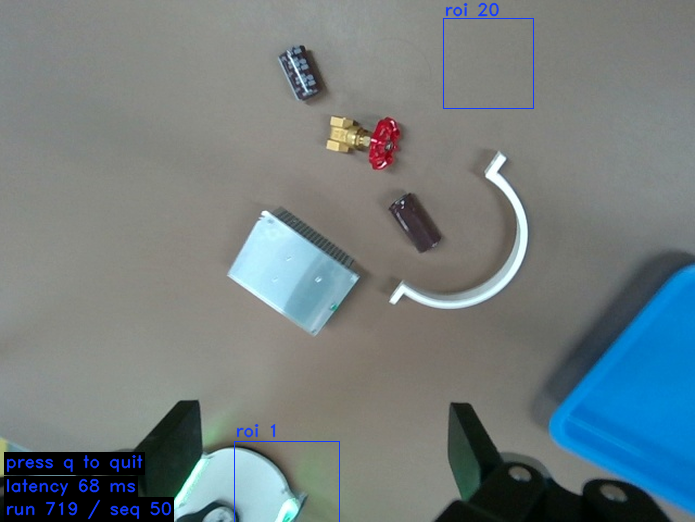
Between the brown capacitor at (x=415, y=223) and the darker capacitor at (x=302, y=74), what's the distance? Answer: Close to 19.0 centimeters.
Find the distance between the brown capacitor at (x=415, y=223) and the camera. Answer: Around 45.4 centimeters.
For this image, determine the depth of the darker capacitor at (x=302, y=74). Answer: Approximately 41.8 centimeters.
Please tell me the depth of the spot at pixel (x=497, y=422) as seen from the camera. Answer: 54.3 centimeters.
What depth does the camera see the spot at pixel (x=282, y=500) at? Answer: Close to 63.5 centimeters.
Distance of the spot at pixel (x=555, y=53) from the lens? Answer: It's about 39.1 centimeters away.
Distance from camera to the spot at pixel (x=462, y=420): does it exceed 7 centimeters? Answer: Yes.
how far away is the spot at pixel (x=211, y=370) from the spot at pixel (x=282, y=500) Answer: Roughly 22.8 centimeters in a straight line.
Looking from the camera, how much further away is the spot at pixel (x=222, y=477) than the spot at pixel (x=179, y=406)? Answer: 46.6 centimeters behind.
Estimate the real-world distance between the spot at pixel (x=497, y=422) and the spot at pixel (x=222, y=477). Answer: Straight line: 39.8 centimeters.
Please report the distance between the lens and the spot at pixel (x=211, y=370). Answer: 61.1 centimeters, roughly.
